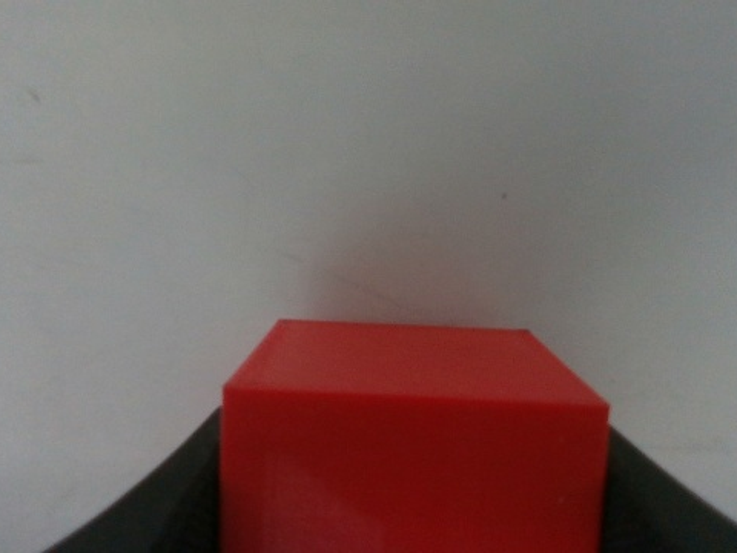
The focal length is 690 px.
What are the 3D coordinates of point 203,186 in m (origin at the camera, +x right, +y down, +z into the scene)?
(-0.033, -0.018, 0.138)

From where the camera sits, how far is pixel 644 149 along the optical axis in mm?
138

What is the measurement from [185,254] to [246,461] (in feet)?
0.199

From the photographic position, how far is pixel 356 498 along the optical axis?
0.091 metres

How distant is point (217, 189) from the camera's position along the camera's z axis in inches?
5.43

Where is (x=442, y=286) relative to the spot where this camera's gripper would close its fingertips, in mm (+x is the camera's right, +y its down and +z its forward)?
(10, -29, 24)

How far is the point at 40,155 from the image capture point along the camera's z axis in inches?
5.36

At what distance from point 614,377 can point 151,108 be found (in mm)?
109

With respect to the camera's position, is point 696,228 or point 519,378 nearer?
point 519,378

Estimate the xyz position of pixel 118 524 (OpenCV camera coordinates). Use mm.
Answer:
(-28, 28, 78)

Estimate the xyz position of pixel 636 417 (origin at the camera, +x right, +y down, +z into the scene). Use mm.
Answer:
(57, 30, 149)

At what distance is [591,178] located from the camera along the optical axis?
0.139 m

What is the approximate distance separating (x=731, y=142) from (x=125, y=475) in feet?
0.467

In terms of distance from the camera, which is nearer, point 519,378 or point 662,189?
point 519,378

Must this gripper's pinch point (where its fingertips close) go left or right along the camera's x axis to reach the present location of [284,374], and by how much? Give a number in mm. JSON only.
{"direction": "left", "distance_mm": 17}

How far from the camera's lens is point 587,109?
0.137 meters

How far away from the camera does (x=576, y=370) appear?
0.147 metres

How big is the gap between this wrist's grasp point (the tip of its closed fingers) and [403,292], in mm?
37

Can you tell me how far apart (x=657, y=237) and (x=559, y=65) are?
0.040 m

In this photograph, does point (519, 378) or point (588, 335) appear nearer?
point (519, 378)

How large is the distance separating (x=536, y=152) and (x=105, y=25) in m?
0.086

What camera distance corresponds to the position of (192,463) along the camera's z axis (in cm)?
9.3

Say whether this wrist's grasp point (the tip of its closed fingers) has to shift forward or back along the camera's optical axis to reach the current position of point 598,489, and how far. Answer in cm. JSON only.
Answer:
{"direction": "back", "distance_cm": 2.4}

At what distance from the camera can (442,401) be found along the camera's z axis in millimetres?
90
